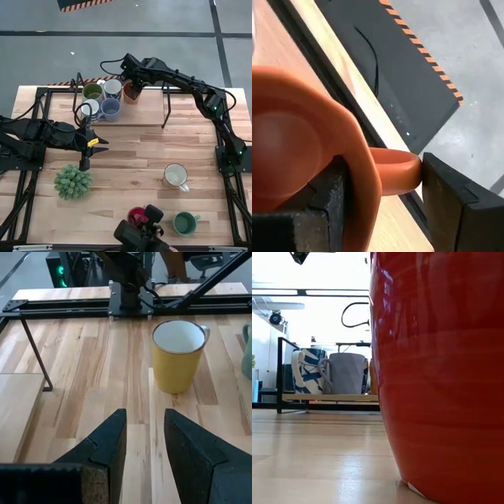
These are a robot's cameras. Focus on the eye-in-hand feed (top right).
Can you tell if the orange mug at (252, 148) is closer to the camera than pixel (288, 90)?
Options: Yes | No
No

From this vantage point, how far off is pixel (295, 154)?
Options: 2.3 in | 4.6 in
4.6 in

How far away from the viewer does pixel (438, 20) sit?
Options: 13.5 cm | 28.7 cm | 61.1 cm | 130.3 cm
130.3 cm

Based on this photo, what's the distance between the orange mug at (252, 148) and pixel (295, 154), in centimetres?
2.2 cm.

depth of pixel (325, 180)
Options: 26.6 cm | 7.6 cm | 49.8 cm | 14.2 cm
7.6 cm

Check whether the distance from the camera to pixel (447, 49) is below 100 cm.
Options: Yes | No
No

